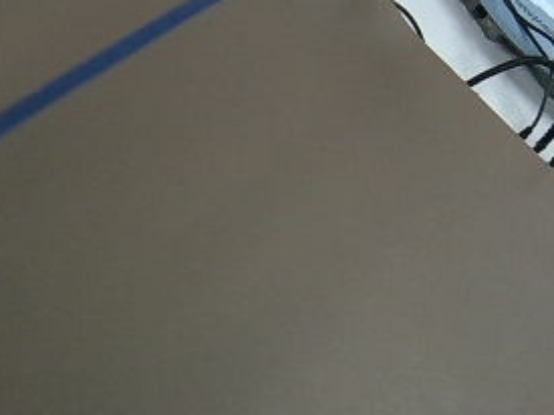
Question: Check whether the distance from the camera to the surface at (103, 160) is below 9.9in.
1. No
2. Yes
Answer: 1. No

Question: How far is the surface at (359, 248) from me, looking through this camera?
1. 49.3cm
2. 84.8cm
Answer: 1. 49.3cm

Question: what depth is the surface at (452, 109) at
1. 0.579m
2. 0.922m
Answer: 1. 0.579m

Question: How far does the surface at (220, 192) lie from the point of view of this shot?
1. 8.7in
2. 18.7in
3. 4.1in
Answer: 2. 18.7in

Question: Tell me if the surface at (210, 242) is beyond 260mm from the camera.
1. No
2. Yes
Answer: 2. Yes

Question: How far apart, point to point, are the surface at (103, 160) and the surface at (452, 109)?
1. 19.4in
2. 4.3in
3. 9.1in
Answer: 3. 9.1in

